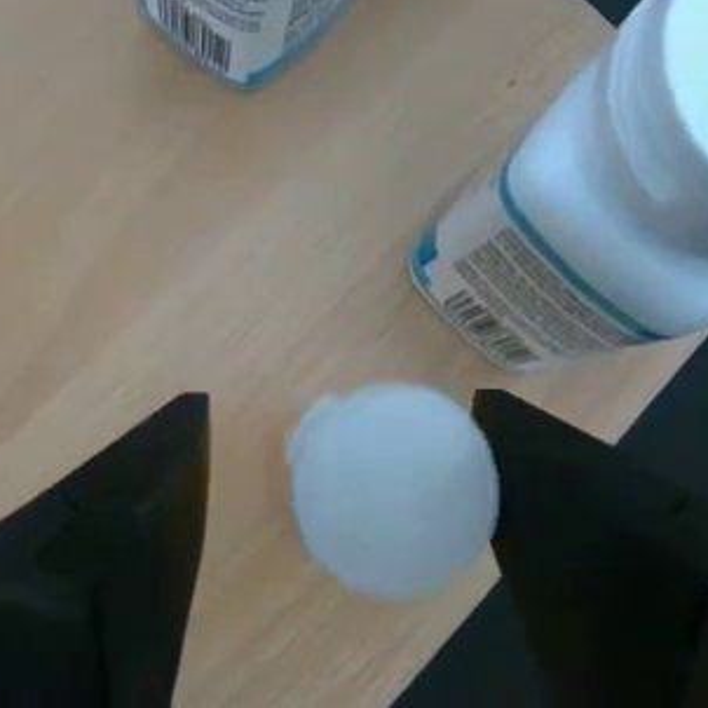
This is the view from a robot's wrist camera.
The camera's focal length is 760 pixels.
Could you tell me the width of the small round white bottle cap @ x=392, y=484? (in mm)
about 25 mm
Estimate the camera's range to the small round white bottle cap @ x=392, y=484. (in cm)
about 8.9 cm
